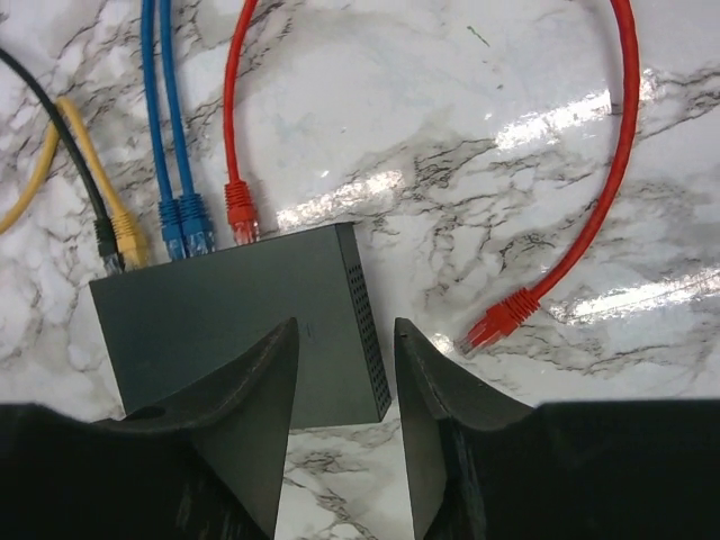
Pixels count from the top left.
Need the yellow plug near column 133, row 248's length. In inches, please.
Roughly 1.3 in.
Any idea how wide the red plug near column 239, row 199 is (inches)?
Somewhere near 0.6 in.
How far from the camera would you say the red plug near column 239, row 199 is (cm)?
The red plug near column 239, row 199 sits about 22.8 cm away.
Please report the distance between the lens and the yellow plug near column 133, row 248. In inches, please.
Maybe 9.8 in.
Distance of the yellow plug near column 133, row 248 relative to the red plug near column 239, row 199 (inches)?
Around 2.9 in, point to point.
